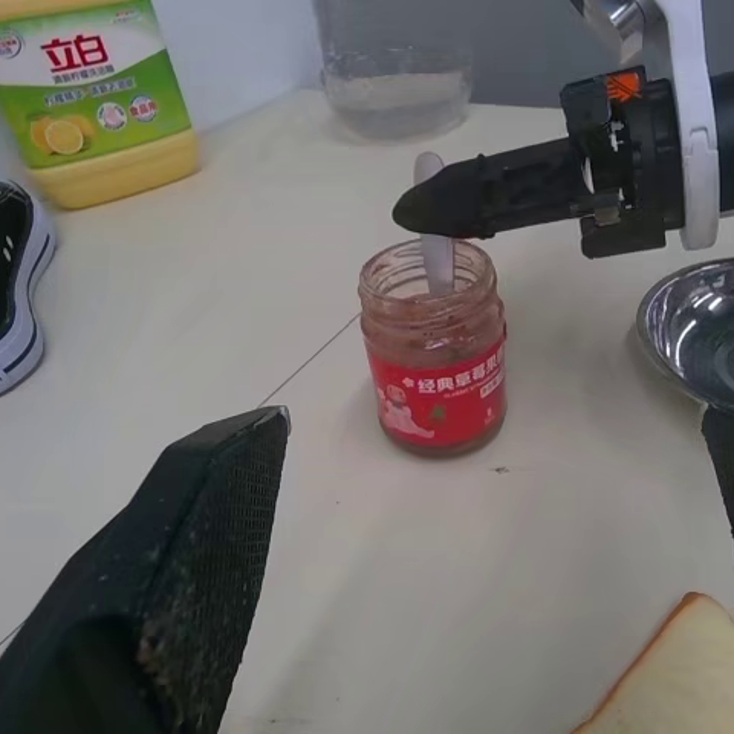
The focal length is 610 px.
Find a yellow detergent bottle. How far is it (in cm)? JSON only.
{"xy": [77, 72], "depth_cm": 47.7}
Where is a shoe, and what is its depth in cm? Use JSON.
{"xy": [6, 240], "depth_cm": 39.1}
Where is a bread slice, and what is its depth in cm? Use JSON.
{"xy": [707, 676], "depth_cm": 18.4}
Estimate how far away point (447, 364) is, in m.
0.228
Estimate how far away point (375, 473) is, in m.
0.264
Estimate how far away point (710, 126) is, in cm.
17.4
